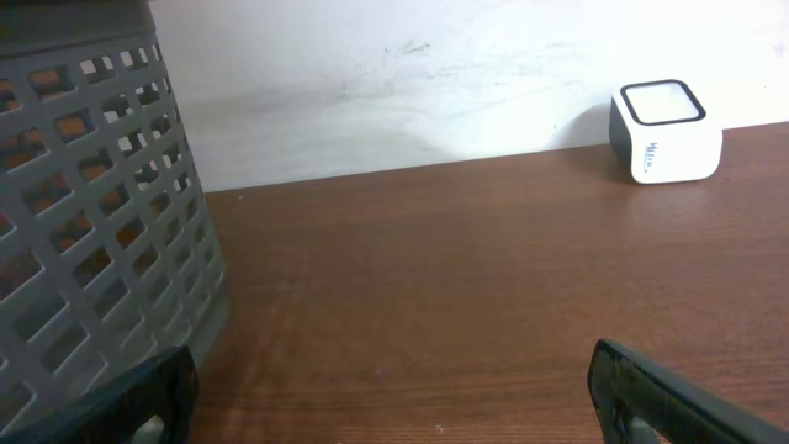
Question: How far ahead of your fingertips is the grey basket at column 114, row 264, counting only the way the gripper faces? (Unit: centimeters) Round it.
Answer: Approx. 13 cm.

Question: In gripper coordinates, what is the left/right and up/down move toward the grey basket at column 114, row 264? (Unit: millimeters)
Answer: Left by 164 mm and down by 51 mm.

